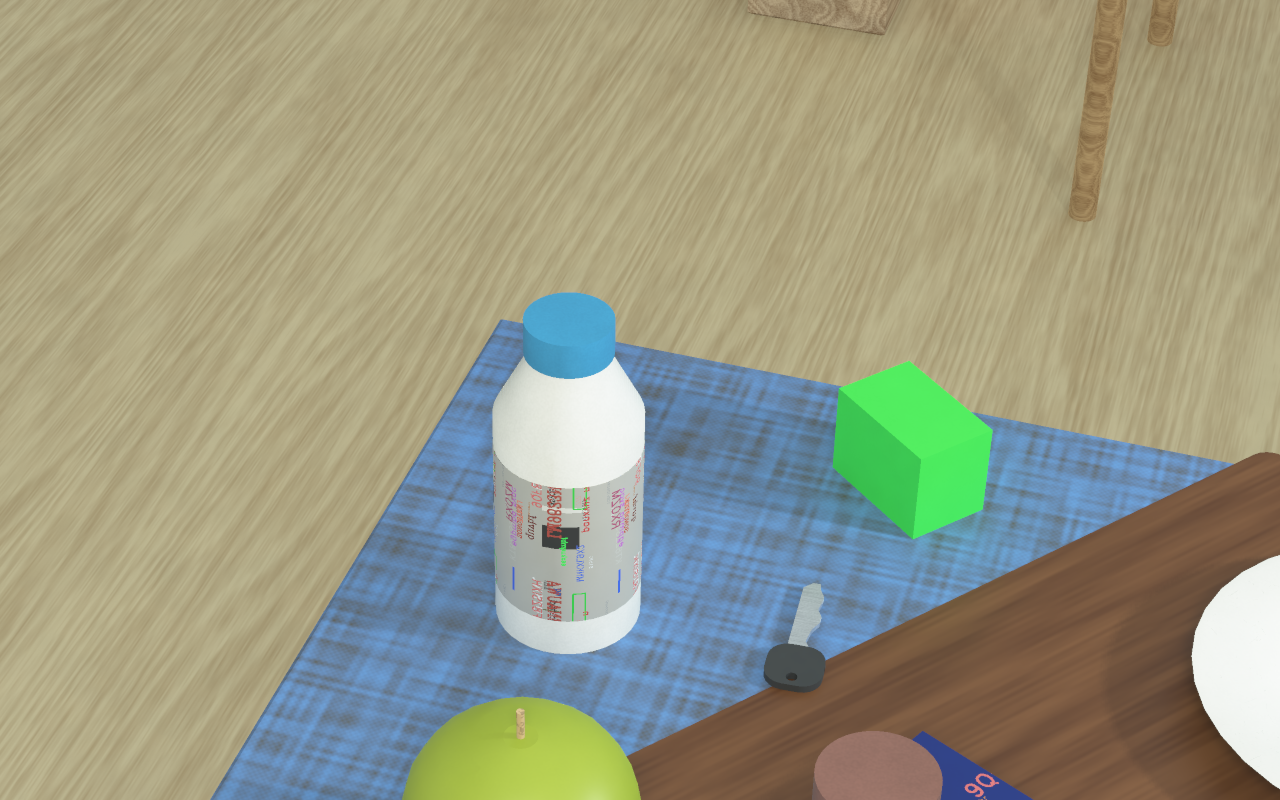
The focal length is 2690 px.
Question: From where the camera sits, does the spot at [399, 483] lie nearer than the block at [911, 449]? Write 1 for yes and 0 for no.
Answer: 0

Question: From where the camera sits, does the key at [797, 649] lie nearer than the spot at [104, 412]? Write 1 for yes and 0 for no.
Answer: 1

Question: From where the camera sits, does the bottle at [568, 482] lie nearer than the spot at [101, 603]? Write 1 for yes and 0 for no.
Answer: 1

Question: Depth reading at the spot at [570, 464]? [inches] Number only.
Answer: 34.4

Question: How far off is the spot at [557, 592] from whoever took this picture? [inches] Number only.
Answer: 35.7

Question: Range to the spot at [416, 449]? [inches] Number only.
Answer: 94.2

